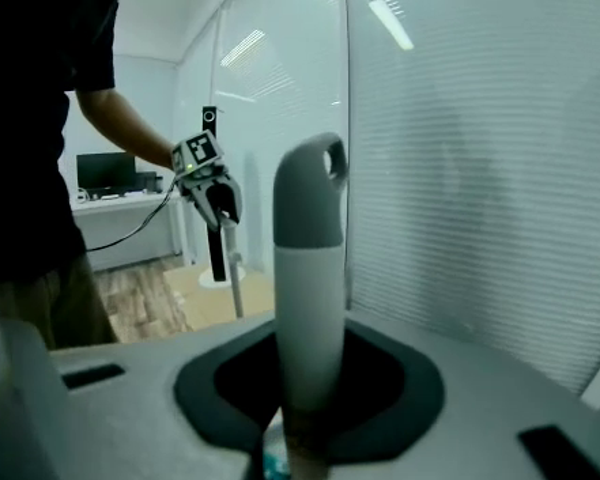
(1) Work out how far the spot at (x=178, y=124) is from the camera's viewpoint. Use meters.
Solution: 1.782 meters
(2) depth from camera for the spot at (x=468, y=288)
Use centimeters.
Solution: 44.7 centimeters
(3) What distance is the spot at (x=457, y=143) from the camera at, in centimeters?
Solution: 38.0 centimeters
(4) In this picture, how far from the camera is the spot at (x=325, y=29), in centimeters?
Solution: 52.3 centimeters
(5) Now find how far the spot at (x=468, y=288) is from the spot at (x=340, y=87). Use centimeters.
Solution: 73.1 centimeters
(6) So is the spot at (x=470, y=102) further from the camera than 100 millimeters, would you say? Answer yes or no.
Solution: yes
